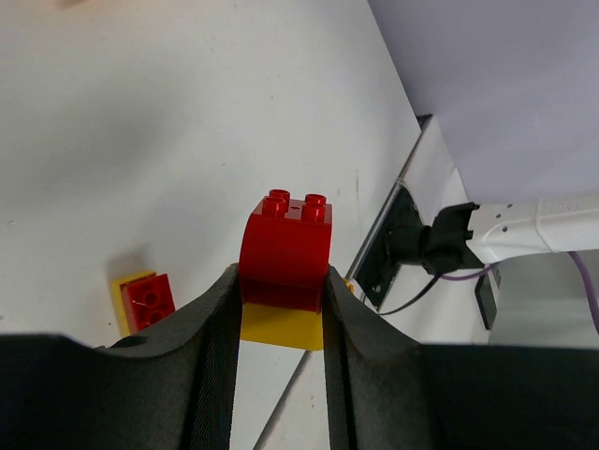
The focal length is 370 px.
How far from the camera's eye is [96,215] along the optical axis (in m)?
0.286

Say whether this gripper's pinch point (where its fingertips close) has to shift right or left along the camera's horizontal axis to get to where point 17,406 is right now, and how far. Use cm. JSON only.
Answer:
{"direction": "left", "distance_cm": 1.9}

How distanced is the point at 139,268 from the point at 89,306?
0.047 meters

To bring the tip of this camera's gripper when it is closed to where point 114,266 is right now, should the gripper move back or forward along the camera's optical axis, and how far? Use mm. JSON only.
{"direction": "forward", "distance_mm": 146}

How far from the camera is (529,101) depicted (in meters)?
0.598

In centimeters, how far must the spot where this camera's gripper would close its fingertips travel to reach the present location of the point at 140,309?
17.0

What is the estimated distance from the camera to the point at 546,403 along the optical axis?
0.031m

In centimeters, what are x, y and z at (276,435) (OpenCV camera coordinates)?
(-2.5, 23.9, 41.8)

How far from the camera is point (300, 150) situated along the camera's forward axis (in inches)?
17.75

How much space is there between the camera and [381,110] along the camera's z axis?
584 mm

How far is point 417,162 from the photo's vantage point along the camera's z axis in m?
0.652

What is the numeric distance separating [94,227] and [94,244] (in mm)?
13

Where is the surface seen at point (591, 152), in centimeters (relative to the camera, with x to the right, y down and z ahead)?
(49.9, -12.7, 61.5)

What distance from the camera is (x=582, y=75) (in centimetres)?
53.5

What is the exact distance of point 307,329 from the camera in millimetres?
148

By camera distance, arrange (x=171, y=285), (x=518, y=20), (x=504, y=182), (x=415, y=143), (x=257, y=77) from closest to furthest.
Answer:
(x=171, y=285) → (x=257, y=77) → (x=518, y=20) → (x=415, y=143) → (x=504, y=182)

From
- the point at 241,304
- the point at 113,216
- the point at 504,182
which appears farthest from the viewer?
the point at 504,182

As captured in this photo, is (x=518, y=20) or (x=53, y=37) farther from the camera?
(x=518, y=20)

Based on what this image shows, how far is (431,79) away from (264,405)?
0.586 meters

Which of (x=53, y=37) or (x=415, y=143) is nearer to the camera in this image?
(x=53, y=37)

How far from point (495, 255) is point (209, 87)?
38.7 centimetres

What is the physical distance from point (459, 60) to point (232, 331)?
2.107 feet

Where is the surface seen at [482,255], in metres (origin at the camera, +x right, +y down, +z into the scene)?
(0.232, 0.035, 0.459)

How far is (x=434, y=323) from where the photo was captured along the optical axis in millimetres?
729

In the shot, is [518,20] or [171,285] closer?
[171,285]

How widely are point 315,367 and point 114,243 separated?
0.291 metres

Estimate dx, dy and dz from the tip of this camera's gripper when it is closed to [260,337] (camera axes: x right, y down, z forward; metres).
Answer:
(-0.010, 0.028, 0.003)
